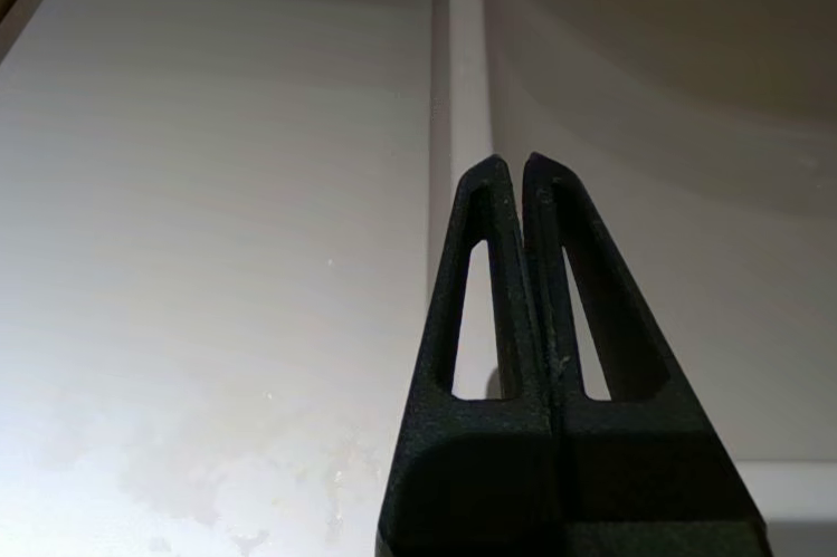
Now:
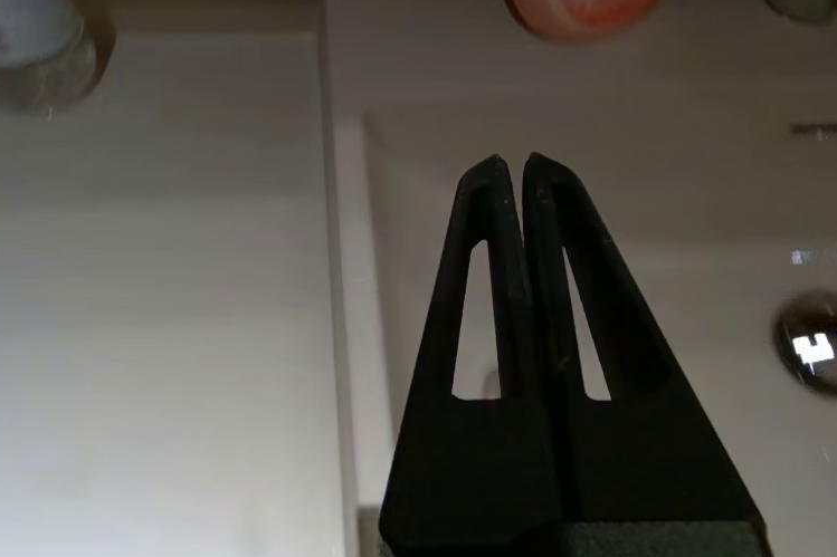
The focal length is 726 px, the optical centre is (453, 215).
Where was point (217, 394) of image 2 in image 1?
[313, 138]
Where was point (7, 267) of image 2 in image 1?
[132, 29]
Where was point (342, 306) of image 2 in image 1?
[447, 36]
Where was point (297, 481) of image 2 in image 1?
[383, 210]
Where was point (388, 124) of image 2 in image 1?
out of view
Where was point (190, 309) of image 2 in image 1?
[295, 76]
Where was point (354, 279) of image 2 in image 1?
[461, 15]
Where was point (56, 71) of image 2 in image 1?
out of view
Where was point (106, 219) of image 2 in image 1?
[225, 7]
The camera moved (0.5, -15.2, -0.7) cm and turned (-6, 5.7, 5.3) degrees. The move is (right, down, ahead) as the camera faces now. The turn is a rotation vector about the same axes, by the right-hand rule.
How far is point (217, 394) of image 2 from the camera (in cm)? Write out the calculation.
In image 1: (313, 138)
Lens distortion: small
Corrected for the turn = (313, 138) rotated by (6, -5.7, -5.3) degrees = (223, 74)
Parallax in y = 74 - 394 = -320 px
Pixels from centre = 74 - 215 = -141 px
Depth = (focal length * move down - pixels from centre * move ahead) / parallax = (726 * (-15.2) - (-141) * (-0.7)) / (-320) = (-11035.2 - 98.7) / (-320) = -11133.9 / (-320) = 34.8 cm
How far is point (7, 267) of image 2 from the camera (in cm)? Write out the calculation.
In image 1: (132, 29)
Lens distortion: small
Corrected for the turn = (132, 29) rotated by (6, -5.7, -5.3) degrees = (8, -30)
Parallax in y = -30 - 267 = -297 px
Pixels from centre = -30 - 215 = -245 px
Depth = (focal length * move down - pixels from centre * move ahead) / parallax = (726 * (-15.2) - (-245) * (-0.7)) / (-297) = (-11035.2 - 171.5) / (-297) = -11206.7 / (-297) = 37.7 cm
